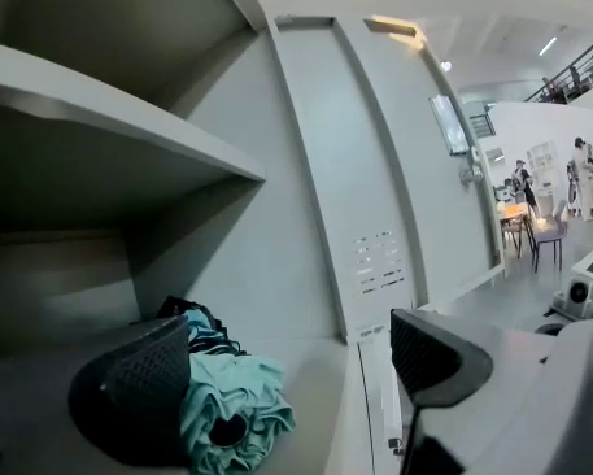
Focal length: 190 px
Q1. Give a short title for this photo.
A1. Gripper Reaching Into a Grey Cabinet

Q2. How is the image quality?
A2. It is fairly clear up close, with wide-angle distortion and a less detailed background.

Q3. Is the spot at pixel (318, 192) further back in the scene than the spot at pixel (136, 152)?
A3. yes

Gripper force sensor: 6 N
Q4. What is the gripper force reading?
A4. 6 N

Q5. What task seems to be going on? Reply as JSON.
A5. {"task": "handling crumpled fabric in a metal cabinet"}

